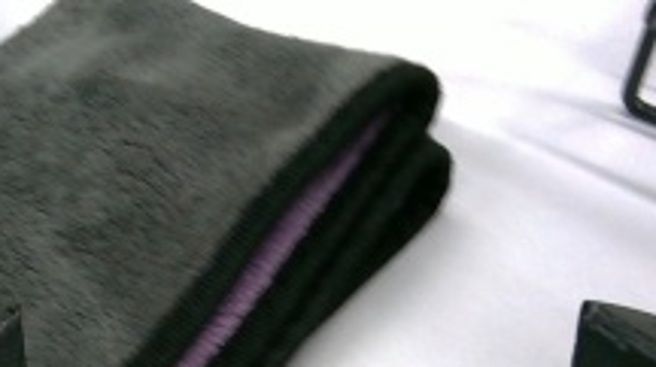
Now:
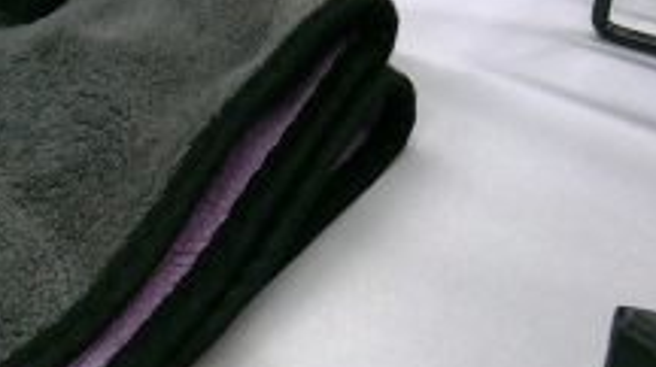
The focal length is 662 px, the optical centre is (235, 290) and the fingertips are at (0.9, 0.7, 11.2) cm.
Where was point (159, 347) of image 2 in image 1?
out of view
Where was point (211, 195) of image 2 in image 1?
[255, 259]
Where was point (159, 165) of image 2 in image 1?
[207, 227]
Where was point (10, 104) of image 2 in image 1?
[51, 146]
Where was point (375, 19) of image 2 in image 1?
[419, 93]
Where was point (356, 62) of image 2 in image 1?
[399, 133]
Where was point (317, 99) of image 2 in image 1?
[362, 168]
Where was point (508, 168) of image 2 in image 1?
[538, 240]
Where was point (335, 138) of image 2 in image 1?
[377, 208]
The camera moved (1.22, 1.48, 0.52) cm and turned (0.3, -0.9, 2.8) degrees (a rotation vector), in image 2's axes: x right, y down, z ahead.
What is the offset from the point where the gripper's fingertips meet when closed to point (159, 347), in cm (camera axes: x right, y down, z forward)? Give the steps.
In image 1: out of view, so can't triangulate
Depth: about 14.0 cm
Right of the camera = (x - centre x) * depth / focal length = (159 - 235) * 14.0 / 662 = -1.6 cm
Down from the camera = (y - centre y) * depth / focal length = (347 - 290) * 14.0 / 662 = 1.2 cm
Offset = (right, down, depth) - fingertips = (-1.6, 1.2, 14.0) - (0.9, 0.7, 11.2) = (-2.5, 0.5, 2.8) cm
If I closed now, would that point be between the fingertips? no
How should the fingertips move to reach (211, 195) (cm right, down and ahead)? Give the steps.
In image 1: (255, 259)
Lens distortion: small
With the camera's turn undone = (255, 259) rotated by (-0.3, 0.9, -2.8) degrees = (264, 261)
Shift in y = 261 - 195 = 66 px
Pixels from centre = 261 - 290 = -29 px
Depth = (focal length * move down - pixels from centre * move ahead) / shift = (662 * 1.48 - (-29) * 0.52) / 66 = (979.76 - (-15.08)) / 66 = 994.84 / 66 = 15.1 cm
Right of the camera = (x - centre x) * depth / focal length = (211 - 235) * 15.1 / 662 = -0.5 cm
Down from the camera = (y - centre y) * depth / focal length = (195 - 290) * 15.1 / 662 = -2.2 cm
Offset = (right, down, depth) - fingertips = (-0.5, -2.2, 15.1) - (0.9, 0.7, 11.2) = (-1.4, -2.9, 3.9) cm
If I closed now, would that point be between the fingertips? no
